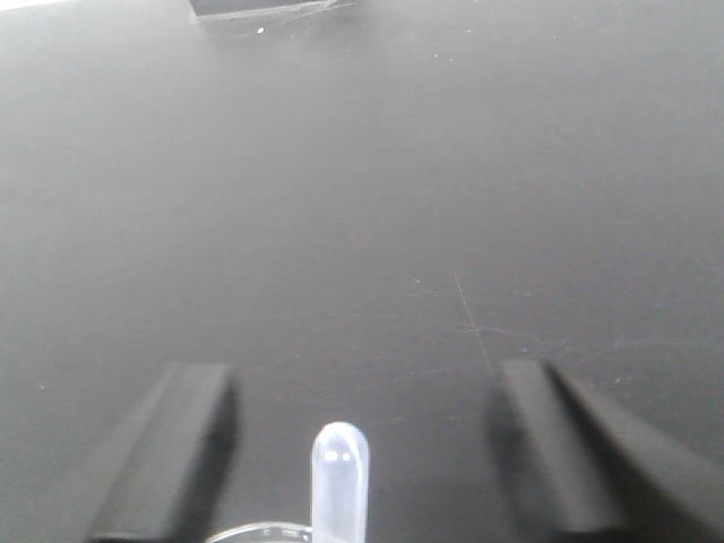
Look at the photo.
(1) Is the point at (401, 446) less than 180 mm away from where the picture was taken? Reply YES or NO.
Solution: NO
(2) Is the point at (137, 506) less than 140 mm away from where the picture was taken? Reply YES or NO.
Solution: YES
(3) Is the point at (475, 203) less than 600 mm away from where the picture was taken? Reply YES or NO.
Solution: YES
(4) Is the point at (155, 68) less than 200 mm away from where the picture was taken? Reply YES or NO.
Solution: NO
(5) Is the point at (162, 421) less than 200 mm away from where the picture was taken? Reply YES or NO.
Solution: YES
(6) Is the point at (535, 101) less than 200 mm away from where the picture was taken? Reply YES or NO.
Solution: NO
